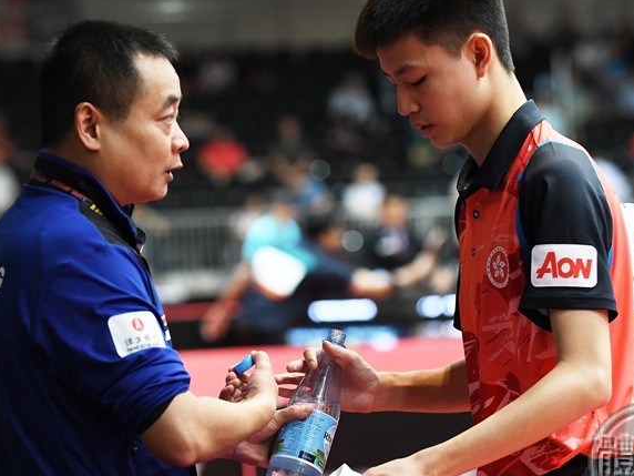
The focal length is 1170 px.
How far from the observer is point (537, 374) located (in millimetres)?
2377

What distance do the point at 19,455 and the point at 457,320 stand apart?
1038 millimetres

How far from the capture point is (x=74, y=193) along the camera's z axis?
7.97ft

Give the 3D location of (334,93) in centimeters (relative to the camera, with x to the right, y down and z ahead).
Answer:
(27, -225, 1822)

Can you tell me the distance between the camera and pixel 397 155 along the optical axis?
16908mm

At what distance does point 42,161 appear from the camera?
248 centimetres

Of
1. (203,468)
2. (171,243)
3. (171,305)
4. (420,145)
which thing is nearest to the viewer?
(203,468)

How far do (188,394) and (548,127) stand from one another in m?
0.94

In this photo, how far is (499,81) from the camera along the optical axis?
98.0 inches

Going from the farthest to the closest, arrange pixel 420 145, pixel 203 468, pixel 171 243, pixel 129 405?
pixel 420 145 → pixel 171 243 → pixel 203 468 → pixel 129 405

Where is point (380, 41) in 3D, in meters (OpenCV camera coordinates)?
(0.13, -0.41, 2.45)

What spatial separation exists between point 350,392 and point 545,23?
61.6 ft

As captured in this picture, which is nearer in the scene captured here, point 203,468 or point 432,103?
point 432,103

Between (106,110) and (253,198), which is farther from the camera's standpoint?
(253,198)

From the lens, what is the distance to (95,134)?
2466 millimetres

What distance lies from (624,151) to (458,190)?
46.5ft

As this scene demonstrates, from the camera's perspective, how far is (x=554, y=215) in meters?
2.29

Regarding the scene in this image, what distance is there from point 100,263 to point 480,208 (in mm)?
824

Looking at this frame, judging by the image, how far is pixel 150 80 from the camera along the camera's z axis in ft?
8.16

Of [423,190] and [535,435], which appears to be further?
[423,190]

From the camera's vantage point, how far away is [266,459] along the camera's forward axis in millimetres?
2689

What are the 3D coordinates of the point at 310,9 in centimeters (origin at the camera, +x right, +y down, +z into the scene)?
(-11, -404, 2067)

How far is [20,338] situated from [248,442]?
62 cm
